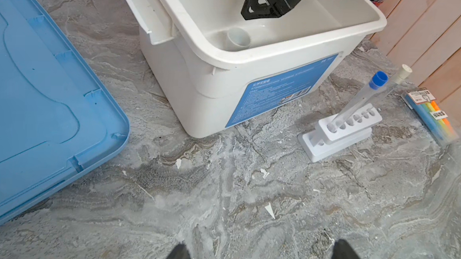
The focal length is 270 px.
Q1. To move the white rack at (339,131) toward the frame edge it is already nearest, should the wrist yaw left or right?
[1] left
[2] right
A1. [1] left

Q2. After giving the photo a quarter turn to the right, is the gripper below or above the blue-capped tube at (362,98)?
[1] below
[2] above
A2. [2] above

